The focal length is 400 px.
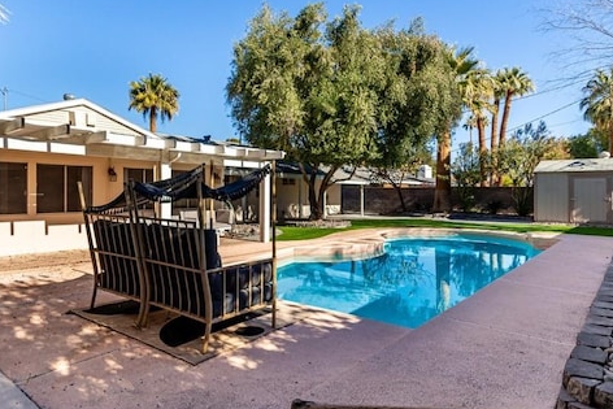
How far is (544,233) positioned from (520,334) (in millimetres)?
12174

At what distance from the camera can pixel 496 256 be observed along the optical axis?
13.4 m

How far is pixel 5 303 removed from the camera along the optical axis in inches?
224

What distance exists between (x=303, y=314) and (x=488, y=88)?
2282 cm

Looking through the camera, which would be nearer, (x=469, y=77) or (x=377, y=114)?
(x=377, y=114)

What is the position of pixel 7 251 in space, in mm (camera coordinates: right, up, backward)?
(-7139, -1107, -9139)

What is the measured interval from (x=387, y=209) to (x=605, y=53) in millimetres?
22247

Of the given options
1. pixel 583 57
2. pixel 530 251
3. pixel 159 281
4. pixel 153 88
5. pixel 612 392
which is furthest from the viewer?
pixel 153 88

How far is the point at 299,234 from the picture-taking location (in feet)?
48.9

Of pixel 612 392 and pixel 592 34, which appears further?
pixel 592 34

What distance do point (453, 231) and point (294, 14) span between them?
10.7m

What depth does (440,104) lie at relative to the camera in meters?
16.8

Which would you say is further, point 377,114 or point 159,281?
point 377,114

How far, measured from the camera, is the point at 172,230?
4.47m

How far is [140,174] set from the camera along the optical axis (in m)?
11.7

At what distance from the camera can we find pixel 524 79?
2728 cm

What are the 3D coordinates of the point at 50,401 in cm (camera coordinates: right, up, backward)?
(-210, -161, -320)

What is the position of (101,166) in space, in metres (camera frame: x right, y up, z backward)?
(-5.68, 1.05, -10.73)

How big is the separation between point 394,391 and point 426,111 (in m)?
14.8

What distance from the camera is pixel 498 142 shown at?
27.3 m

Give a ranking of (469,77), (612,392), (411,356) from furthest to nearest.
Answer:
(469,77), (411,356), (612,392)

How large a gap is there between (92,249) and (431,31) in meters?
16.6

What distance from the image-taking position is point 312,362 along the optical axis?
417 centimetres
